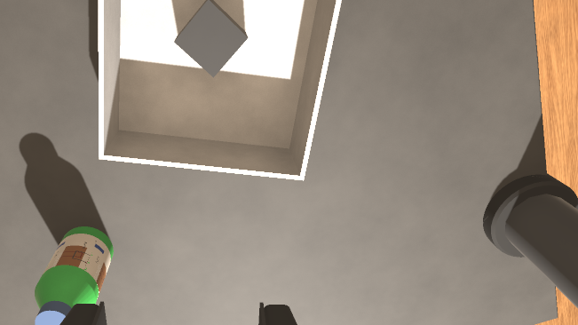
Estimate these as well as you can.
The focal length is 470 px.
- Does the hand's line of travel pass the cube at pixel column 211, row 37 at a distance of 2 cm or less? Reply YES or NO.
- NO
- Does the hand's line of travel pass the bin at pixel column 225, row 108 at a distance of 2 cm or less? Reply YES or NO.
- NO
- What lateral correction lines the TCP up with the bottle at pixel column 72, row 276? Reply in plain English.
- Taken left-right from the claw, the bottle at pixel column 72, row 276 is located 12.6 cm left.
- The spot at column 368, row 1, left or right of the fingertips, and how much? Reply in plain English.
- For the fingers to line up with the spot at column 368, row 1, the hand should shift 13.5 cm right.
